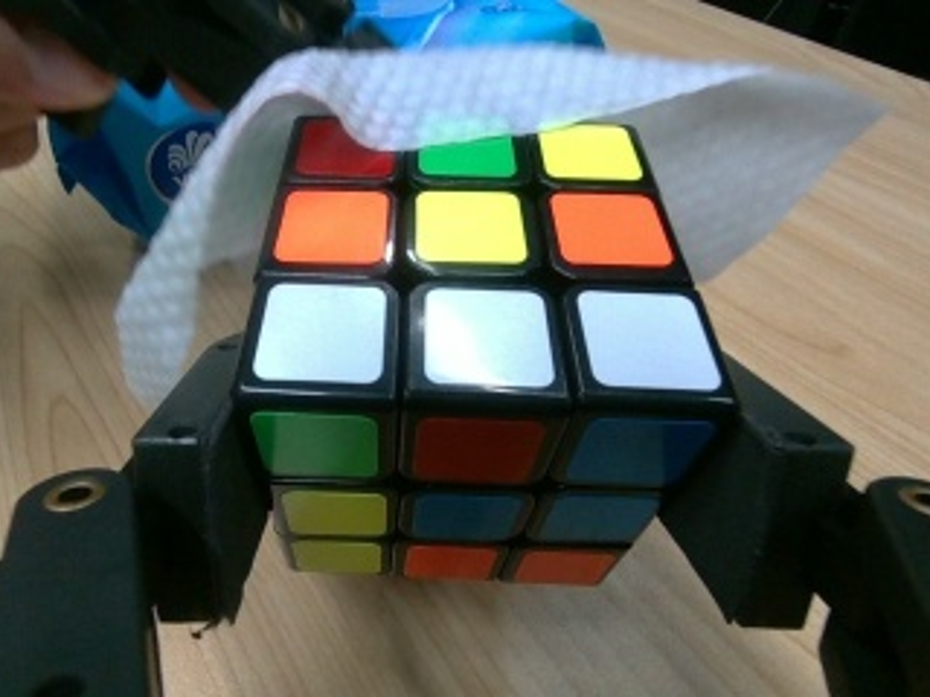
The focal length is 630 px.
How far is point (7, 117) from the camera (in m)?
0.139
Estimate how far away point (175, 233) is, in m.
0.110
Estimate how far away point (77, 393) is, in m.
0.190
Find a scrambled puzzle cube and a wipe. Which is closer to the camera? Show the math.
Scrambled puzzle cube: at (486, 393), depth ≈ 7.0 cm
Wipe: at (742, 126), depth ≈ 11.4 cm
Compare the depths: 7.0 < 11.4
Answer: scrambled puzzle cube
